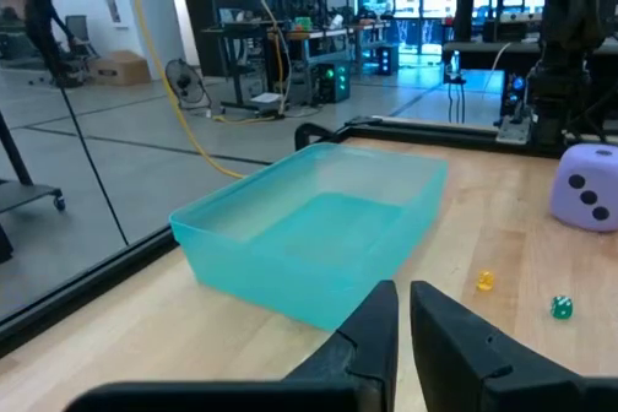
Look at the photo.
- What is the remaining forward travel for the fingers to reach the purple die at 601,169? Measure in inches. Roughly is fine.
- Approx. 12in
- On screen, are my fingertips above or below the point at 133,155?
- Below
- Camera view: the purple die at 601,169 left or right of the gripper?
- Right
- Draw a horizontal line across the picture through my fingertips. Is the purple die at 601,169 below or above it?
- Above
